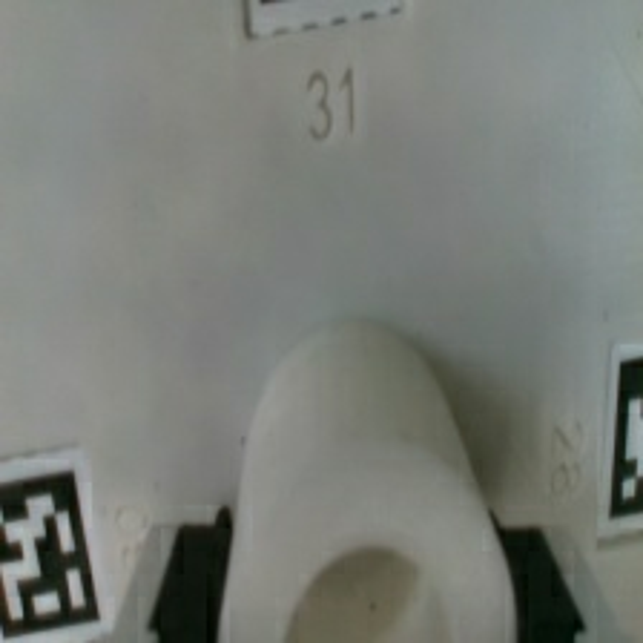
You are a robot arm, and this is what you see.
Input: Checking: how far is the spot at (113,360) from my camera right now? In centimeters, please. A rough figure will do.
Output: About 9 centimeters
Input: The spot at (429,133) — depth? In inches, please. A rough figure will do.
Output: About 3 inches
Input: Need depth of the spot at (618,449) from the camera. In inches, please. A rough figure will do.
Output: About 4 inches
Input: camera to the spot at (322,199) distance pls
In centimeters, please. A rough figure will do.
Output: About 8 centimeters
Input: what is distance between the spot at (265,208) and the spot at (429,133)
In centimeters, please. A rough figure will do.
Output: About 3 centimeters
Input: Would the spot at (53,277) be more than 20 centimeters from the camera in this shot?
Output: No
